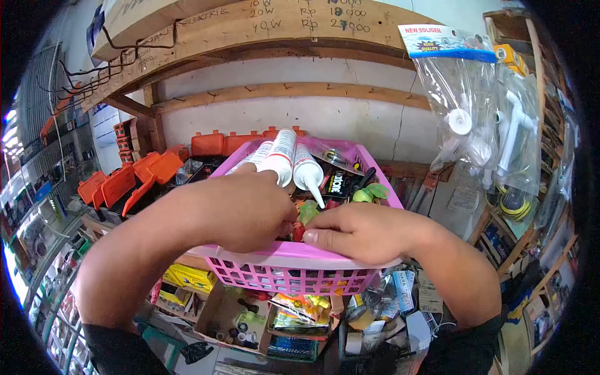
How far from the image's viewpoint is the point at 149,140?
617mm

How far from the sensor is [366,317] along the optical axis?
1.620ft

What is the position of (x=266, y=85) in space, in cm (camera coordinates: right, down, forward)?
(-7.9, -31.9, 51.3)

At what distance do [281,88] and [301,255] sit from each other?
0.504 meters

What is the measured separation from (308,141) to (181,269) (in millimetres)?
530

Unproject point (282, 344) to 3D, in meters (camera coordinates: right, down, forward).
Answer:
(-0.039, 0.563, 0.538)

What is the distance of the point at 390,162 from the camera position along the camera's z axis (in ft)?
2.164

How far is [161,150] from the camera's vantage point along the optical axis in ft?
2.191

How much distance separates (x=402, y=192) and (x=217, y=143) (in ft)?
2.365

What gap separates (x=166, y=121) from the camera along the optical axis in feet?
2.027

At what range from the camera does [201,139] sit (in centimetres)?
66.3

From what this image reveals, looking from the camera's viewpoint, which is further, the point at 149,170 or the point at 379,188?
the point at 149,170

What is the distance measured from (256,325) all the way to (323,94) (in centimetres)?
71.8

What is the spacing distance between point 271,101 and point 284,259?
0.527m

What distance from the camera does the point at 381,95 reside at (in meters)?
0.499

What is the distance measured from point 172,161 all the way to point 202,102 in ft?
0.757

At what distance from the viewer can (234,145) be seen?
66.1 cm

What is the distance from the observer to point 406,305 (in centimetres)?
46.7

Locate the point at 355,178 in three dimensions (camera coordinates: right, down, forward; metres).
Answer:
(0.122, -0.023, 0.358)
